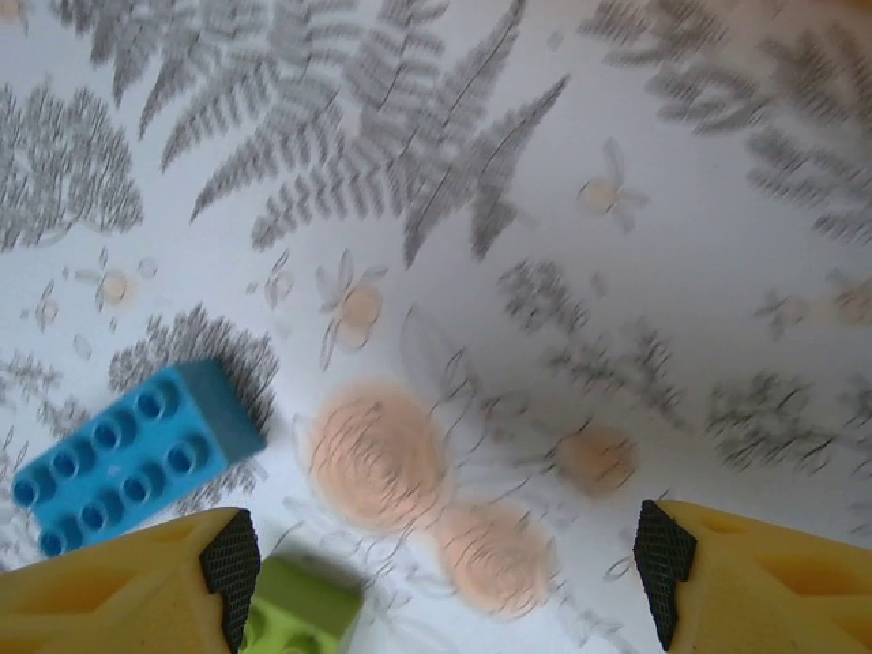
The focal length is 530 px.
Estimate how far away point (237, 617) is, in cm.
8.6
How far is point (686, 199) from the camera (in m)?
0.127
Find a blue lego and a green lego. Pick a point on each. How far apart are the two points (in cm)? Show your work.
Blue lego: at (177, 429), depth: about 13.8 cm
Green lego: at (301, 613), depth: about 13.5 cm
Gap in the image plane: about 5.7 cm
Depth gap = 13.8 - 13.5 = 0.3 cm
Straight-line distance = sqrt(gap in the image plane^2 + depth gap^2) = sqrt(5.7^2 + 0.3^2) = 5.7 cm
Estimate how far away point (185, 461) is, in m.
0.138
